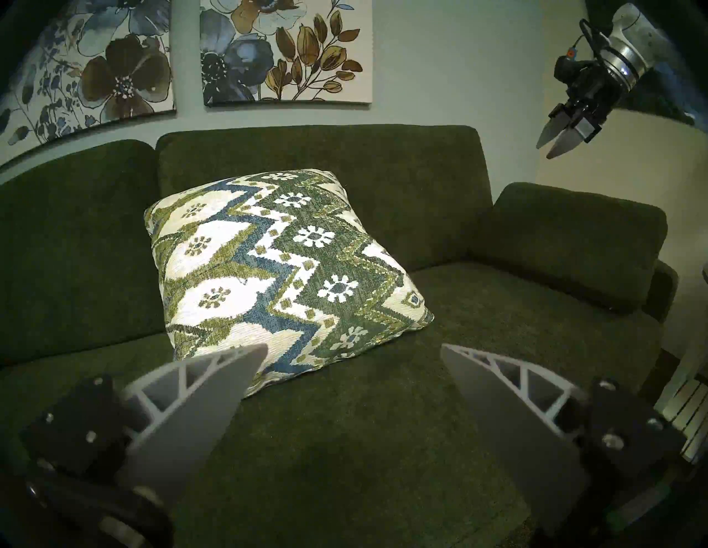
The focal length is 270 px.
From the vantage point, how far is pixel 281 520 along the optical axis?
22.9 cm

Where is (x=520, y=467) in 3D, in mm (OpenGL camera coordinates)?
(46, -53, -63)

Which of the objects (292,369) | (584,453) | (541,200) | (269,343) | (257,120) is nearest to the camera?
(584,453)

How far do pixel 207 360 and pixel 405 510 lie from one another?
0.286m

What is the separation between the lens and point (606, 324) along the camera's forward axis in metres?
0.475

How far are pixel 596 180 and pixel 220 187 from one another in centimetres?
181.3

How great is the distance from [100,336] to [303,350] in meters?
0.485

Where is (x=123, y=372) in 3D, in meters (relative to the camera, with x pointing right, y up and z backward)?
(-0.411, -0.175, -0.412)

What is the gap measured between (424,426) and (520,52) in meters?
1.834

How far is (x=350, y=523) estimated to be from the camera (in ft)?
0.757

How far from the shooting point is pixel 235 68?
0.766 metres

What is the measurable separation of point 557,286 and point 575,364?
0.263m

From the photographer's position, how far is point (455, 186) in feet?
2.651

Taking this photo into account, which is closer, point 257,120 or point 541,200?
point 541,200

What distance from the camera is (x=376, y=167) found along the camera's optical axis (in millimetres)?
717

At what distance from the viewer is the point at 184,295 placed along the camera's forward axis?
339 mm

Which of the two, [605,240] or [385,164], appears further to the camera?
[385,164]

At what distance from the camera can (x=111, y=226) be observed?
480 millimetres

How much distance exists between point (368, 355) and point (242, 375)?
37.0 centimetres

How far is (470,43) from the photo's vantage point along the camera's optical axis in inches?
41.75

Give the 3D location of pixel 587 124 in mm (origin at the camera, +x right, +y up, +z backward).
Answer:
(330, 213, -308)

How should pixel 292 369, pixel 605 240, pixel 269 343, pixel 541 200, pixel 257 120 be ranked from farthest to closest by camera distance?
pixel 257 120, pixel 541 200, pixel 605 240, pixel 292 369, pixel 269 343

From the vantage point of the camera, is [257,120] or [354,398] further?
[257,120]
